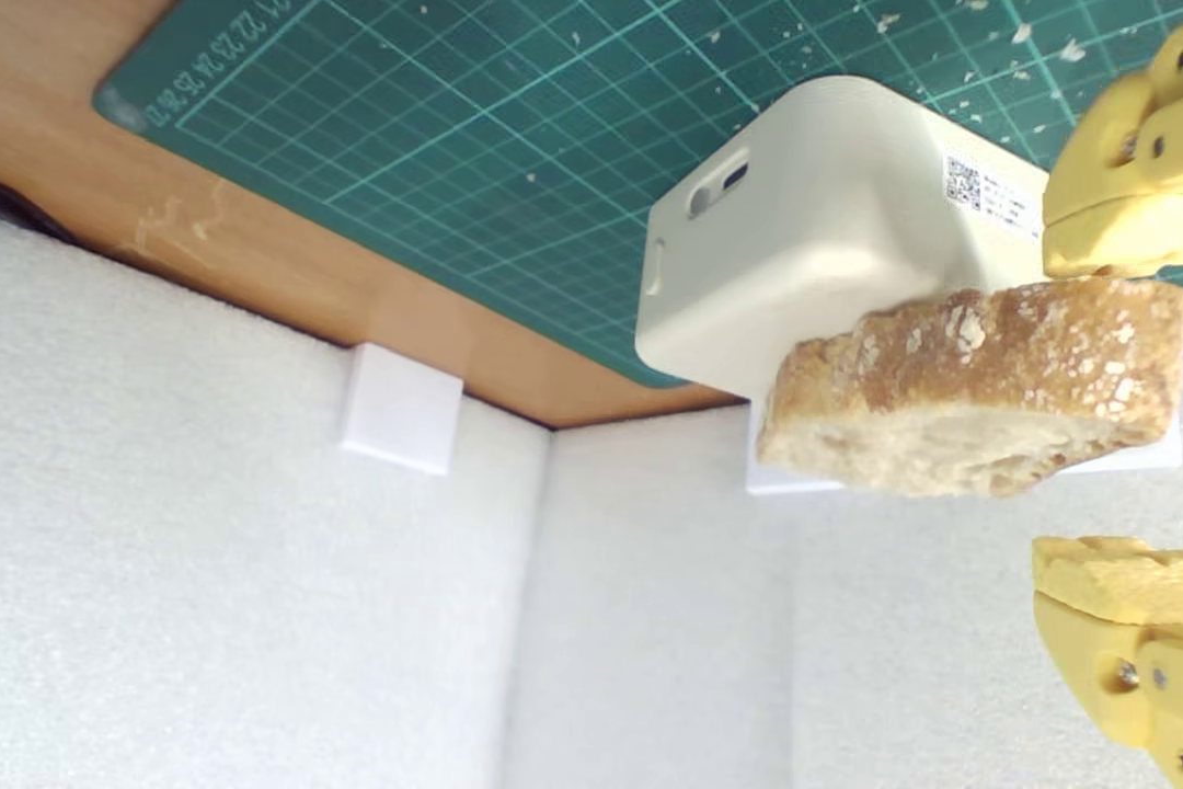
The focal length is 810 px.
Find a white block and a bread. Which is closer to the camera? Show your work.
White block: at (402, 396), depth ≈ 51.6 cm
Bread: at (976, 390), depth ≈ 20.3 cm
Comparison: 20.3 < 51.6
Answer: bread
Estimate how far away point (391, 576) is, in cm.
50.7
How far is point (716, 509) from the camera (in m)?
0.494
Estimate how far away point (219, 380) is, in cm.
44.6
